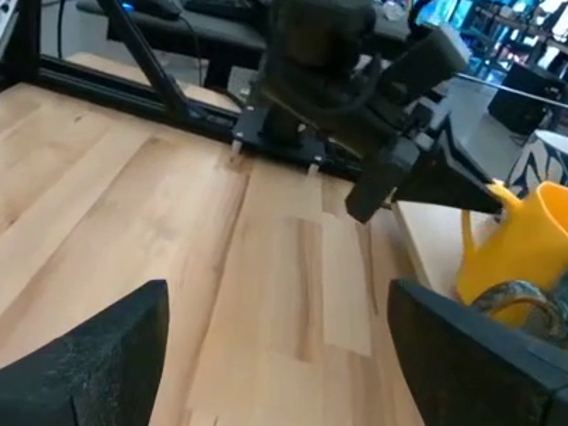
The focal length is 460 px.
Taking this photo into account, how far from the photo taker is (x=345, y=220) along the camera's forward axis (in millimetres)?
547

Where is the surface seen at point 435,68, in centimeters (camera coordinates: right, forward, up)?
(10.3, 32.5, 9.9)

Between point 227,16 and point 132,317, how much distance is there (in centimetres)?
97.2

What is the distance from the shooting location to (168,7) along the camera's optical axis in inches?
32.24

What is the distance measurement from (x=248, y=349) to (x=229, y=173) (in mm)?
263

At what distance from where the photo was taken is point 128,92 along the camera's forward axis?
62.7cm

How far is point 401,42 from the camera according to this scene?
34.0 centimetres

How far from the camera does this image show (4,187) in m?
0.399

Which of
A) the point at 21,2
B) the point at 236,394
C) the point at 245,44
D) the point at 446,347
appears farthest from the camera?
the point at 245,44

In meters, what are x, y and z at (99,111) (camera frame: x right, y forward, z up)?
(-0.243, 0.582, 0.133)

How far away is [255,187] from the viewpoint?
1.786 ft

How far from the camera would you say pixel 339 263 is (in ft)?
1.551

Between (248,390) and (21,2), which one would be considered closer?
(248,390)

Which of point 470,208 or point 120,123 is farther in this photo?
point 120,123

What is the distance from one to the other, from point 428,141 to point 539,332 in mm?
148

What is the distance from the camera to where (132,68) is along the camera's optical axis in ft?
2.387

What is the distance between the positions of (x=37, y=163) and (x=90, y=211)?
93 millimetres

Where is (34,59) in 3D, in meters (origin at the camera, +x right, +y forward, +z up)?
(-0.331, 0.578, 0.204)

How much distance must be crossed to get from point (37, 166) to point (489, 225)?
16.56 inches

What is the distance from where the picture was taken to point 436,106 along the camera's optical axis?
0.389 m

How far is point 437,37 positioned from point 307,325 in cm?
23.8

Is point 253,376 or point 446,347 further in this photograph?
point 253,376

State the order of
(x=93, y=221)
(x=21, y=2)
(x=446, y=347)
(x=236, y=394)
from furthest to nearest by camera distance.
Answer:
(x=21, y=2) > (x=93, y=221) > (x=236, y=394) > (x=446, y=347)
